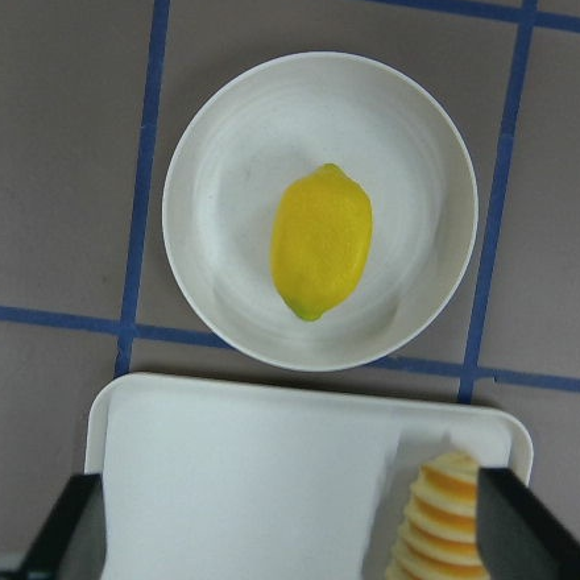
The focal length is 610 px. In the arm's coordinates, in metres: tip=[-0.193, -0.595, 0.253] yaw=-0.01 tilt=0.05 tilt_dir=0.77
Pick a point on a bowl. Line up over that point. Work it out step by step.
Bowl: at (305, 111)
Spot straight below the gripper: (248, 329)
Gap right in the picture ≈ 0.040 m
Gap up in the picture ≈ 0.140 m
Picture right, in the arm's axes = (cos(yaw), sin(yaw)) = (cos(-0.01), sin(-0.01)) = (1.000, -0.010)
Picture up, in the arm's axes = (-sin(yaw), cos(yaw)) = (0.010, 1.000)
Move = gap right · picture right + gap up · picture up = 0.040 · (1.000, -0.010) + 0.140 · (0.010, 1.000) = (0.041, 0.140) m
New position = tip + move = (-0.193, -0.595) + (0.041, 0.140) = (-0.152, -0.455) m
Distance to move = √(0.041² + 0.140²) = 0.146 m
Lined up already (within 0.02 m)? 0.146 ≥ 0.02, so no
